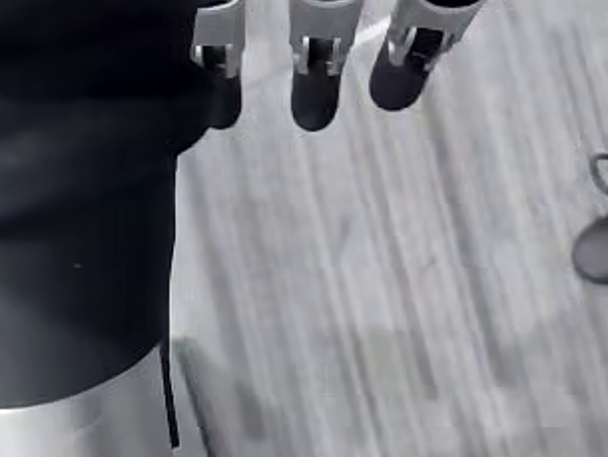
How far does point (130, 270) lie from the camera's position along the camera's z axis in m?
0.062

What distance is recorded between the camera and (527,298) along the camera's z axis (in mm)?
659

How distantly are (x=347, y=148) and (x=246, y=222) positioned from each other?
16.5cm

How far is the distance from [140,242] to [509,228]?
0.648m

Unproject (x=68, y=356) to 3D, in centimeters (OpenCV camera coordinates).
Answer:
(-2.4, 1.3, 5.7)

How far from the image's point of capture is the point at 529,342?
0.656 meters

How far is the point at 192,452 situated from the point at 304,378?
165 mm

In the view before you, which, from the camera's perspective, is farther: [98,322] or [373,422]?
[373,422]

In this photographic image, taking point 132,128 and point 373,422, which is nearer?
point 132,128

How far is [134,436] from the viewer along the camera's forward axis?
64 millimetres

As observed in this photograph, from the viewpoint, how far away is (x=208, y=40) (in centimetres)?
14.6

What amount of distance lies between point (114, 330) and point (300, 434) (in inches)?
28.87

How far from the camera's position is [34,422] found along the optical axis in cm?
5.6

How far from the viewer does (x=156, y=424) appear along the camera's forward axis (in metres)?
0.067

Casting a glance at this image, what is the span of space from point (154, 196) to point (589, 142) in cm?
65.8

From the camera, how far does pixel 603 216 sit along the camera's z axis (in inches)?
25.10

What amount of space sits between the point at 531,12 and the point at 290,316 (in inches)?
16.73

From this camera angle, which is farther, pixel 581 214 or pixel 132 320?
pixel 581 214

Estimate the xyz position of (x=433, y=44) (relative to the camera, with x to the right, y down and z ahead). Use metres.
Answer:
(0.033, -0.047, 0.165)

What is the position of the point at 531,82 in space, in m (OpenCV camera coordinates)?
(0.230, -0.149, 0.672)

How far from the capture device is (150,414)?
66 mm
